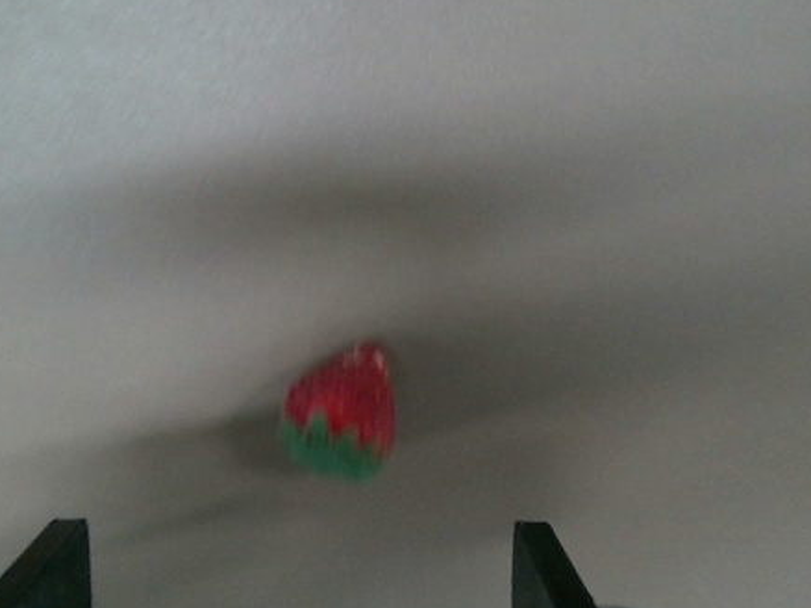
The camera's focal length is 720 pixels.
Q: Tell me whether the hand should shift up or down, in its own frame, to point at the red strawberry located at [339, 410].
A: Up
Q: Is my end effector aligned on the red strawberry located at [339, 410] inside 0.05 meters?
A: Yes
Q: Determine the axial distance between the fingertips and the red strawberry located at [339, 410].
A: 1.8 centimeters
